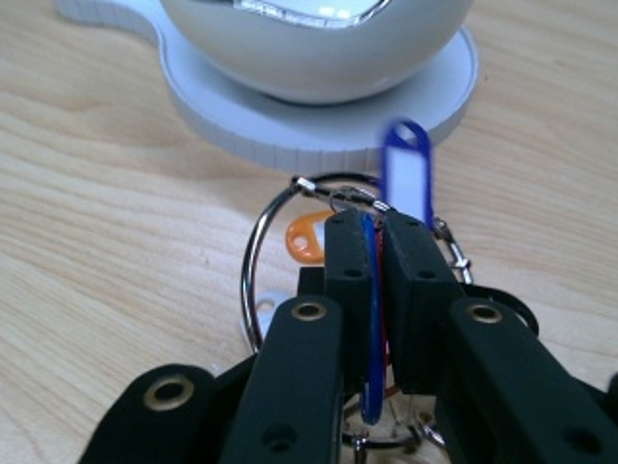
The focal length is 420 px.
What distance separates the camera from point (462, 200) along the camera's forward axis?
0.18 m

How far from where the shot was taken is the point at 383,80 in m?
0.16

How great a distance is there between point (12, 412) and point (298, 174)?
0.434 feet

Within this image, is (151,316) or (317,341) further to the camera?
(151,316)

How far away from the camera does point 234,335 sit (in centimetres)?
15.1

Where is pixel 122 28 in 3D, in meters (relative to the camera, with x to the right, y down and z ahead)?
(-0.108, -0.119, 0.251)

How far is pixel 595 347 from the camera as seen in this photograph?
14.8 cm

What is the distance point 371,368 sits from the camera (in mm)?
82

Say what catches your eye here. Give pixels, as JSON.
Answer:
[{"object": "blue tag", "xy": [406, 178]}, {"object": "wire ring", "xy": [261, 248]}]

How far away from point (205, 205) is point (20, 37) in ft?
0.55

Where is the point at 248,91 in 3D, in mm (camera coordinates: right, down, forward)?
(-29, -67, 203)

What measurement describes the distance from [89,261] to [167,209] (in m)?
0.04

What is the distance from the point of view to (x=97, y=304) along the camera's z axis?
157mm

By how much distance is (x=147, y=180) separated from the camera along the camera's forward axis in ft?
0.62

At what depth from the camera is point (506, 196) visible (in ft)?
0.61

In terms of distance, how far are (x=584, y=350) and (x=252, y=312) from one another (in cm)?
12.3

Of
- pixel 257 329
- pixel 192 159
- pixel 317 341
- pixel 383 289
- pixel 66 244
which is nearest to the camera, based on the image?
pixel 317 341
